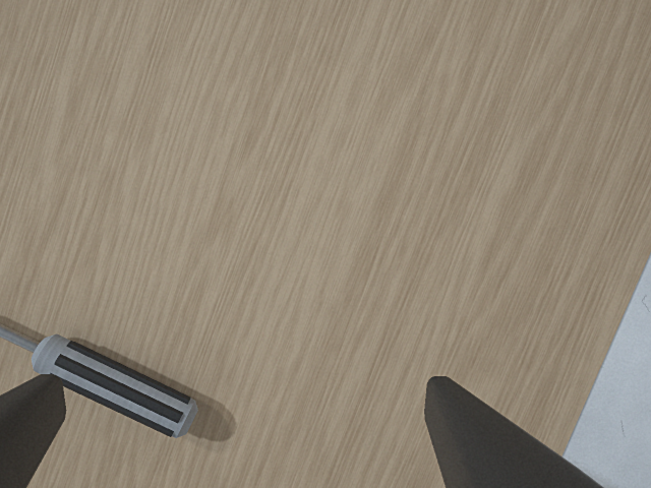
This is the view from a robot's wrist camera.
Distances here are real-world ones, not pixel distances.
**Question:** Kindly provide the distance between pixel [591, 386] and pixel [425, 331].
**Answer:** 3 inches

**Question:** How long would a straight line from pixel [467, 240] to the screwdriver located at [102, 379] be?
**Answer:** 6 inches

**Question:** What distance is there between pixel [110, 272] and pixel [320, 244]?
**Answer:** 4 inches

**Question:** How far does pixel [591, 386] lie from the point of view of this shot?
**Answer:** 10 inches

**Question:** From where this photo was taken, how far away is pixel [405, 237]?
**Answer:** 10 inches

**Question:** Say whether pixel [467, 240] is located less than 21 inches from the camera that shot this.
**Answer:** yes

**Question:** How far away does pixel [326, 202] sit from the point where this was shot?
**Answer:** 9 inches

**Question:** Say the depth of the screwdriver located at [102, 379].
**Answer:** 9 inches

